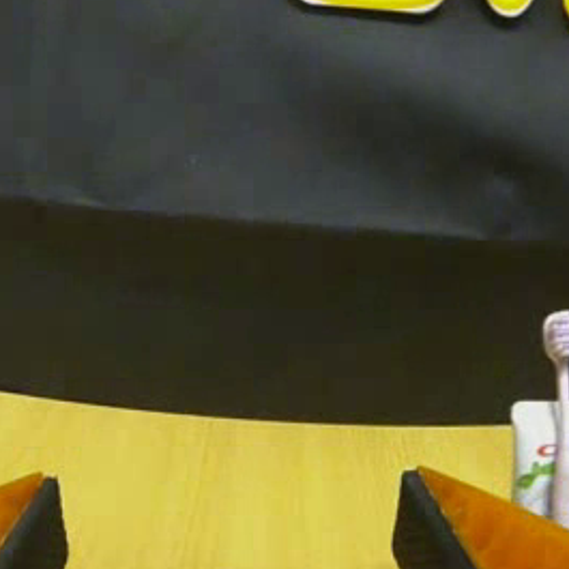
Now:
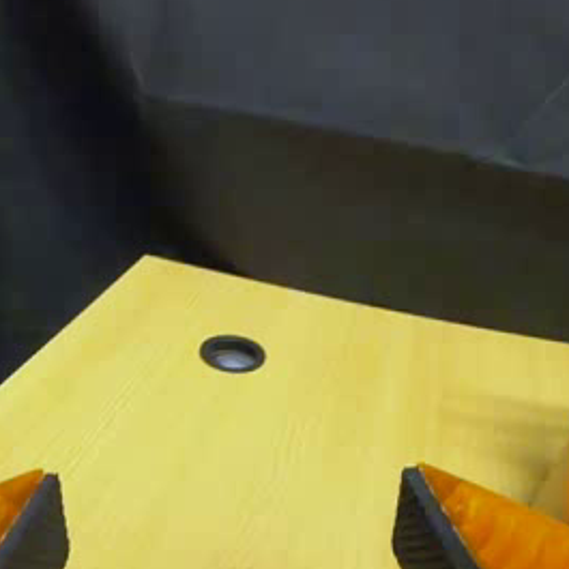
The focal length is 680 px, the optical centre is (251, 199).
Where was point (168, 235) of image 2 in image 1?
out of view
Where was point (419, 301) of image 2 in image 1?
[20, 379]
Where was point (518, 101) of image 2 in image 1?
[86, 122]
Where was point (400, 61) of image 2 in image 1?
out of view
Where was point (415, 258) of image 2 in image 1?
out of view
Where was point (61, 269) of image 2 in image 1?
out of view
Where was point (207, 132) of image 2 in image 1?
out of view
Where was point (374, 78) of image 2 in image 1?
out of view
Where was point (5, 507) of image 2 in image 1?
on the gripper
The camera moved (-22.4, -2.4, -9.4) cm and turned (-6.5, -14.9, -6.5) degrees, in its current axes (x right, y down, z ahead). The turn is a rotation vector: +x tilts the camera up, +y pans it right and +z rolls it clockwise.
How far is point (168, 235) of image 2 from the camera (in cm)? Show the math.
Match in image 1: out of view, so can't triangulate
Estimated depth ≈ 70.9 cm
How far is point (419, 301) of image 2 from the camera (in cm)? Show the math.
Match in image 1: (20, 379)
Lens distortion: too large to triangulate
Estimated depth ≈ 64.3 cm
